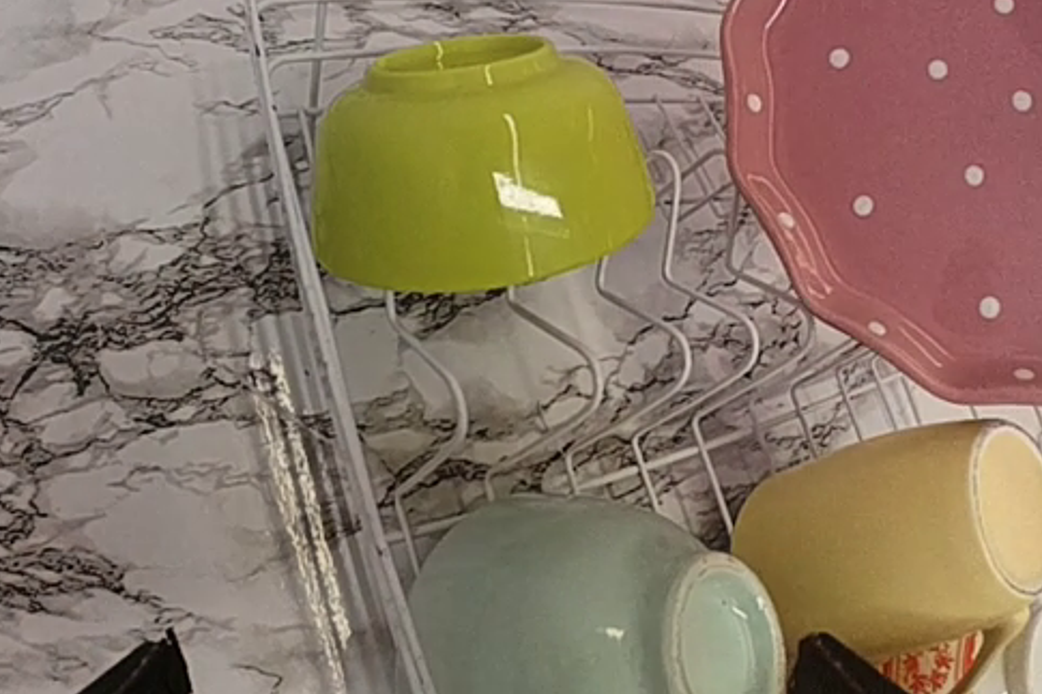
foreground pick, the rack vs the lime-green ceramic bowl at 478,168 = the lime-green ceramic bowl
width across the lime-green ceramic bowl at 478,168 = 3.8 inches
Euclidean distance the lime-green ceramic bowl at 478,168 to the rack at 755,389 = 7.8 inches
